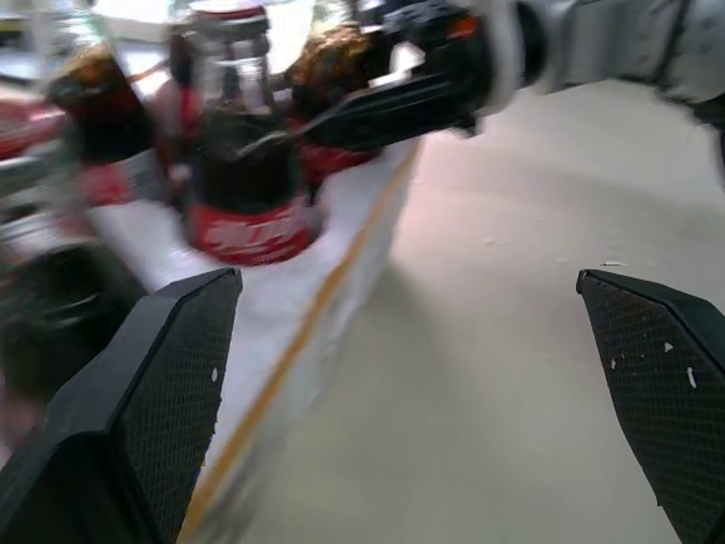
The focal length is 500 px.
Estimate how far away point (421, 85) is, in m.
0.226
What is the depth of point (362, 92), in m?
0.227
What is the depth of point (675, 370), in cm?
7.1
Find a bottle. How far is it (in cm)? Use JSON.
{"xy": [83, 79], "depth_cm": 19.8}
